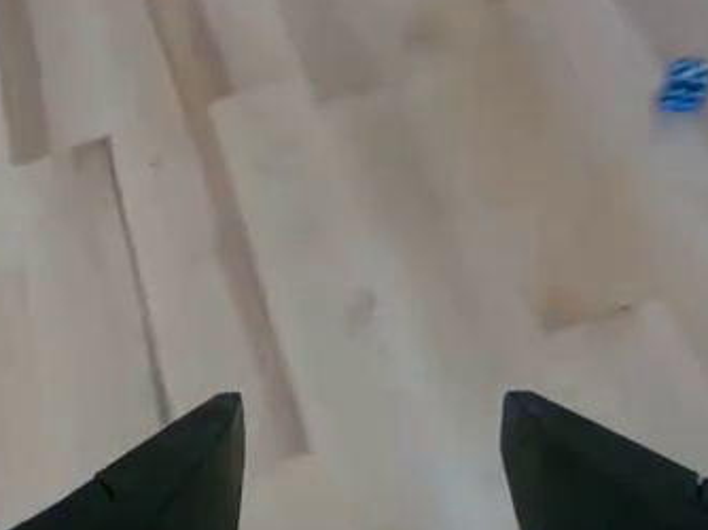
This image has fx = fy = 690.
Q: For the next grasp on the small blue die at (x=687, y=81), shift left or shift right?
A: right
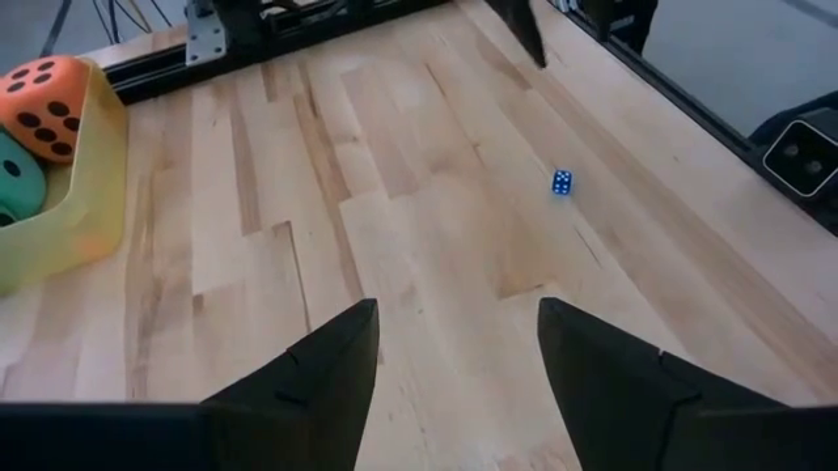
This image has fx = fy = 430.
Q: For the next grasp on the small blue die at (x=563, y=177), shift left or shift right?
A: right
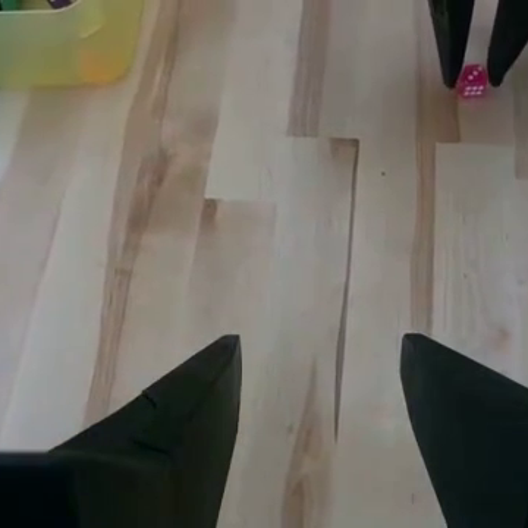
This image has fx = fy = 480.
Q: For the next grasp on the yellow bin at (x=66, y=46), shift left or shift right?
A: left
